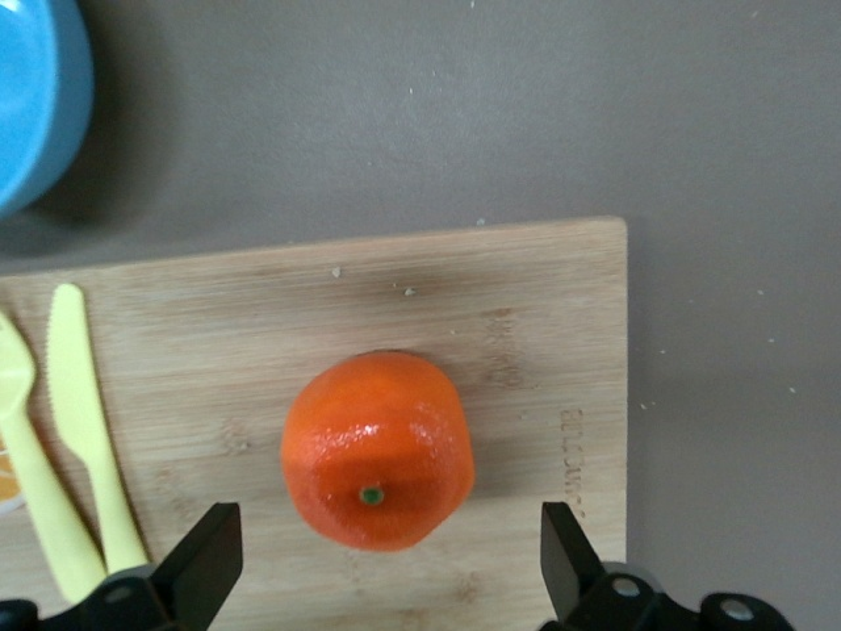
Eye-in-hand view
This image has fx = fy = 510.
Question: Find the true width of the orange at pixel <375, 447>.
[A] 0.067 meters
[B] 0.138 meters
Answer: A

Question: depth from camera for the blue bowl
[A] 0.064 meters
[B] 0.042 meters
[C] 0.151 meters
[D] 0.098 meters
Answer: C

Question: which of the orange at pixel <375, 447> and the wooden board does the camera see from farther away
[A] the wooden board
[B] the orange
Answer: A

